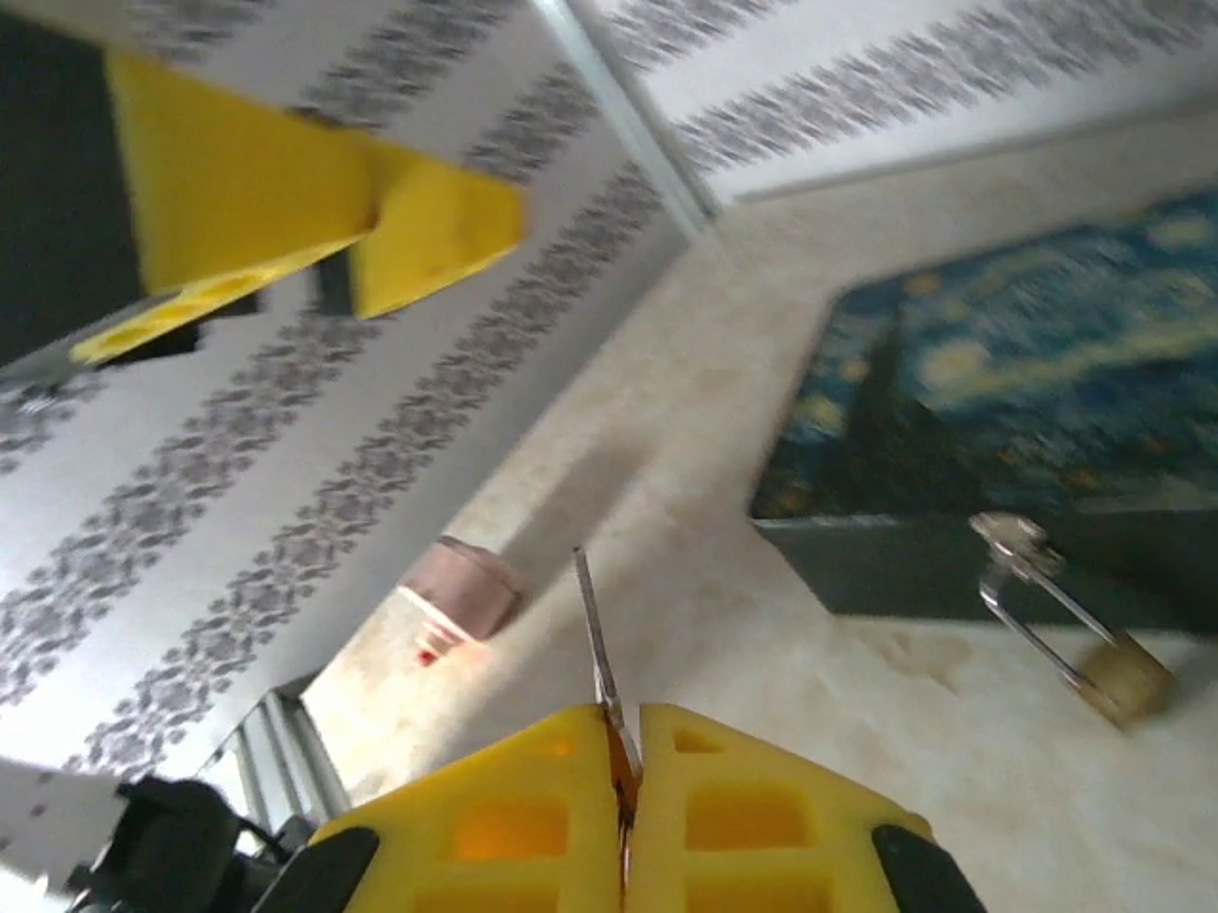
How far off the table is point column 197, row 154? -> 33.0 centimetres
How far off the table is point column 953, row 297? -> 8.7 centimetres
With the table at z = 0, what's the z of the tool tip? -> 24.9 centimetres
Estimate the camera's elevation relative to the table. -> 31.8 centimetres
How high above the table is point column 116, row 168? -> 33.5 centimetres
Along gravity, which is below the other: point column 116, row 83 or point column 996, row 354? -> Point column 996, row 354
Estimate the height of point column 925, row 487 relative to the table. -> 8.6 centimetres
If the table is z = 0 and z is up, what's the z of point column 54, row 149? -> 34.2 centimetres
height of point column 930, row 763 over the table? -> 0.0 centimetres
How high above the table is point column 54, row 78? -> 34.8 centimetres
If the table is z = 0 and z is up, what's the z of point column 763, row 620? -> 0.0 centimetres
